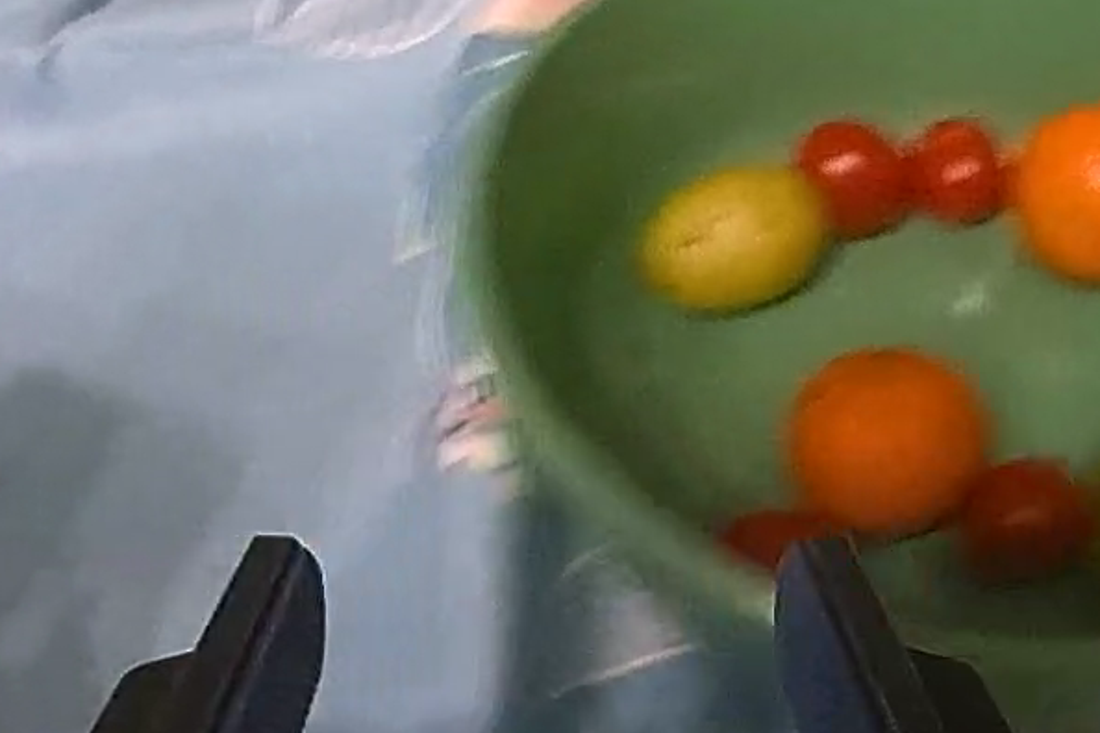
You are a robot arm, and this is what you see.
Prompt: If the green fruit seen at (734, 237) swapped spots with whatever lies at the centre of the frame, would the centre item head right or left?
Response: right

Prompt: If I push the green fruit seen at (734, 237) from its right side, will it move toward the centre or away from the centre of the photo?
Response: toward the centre

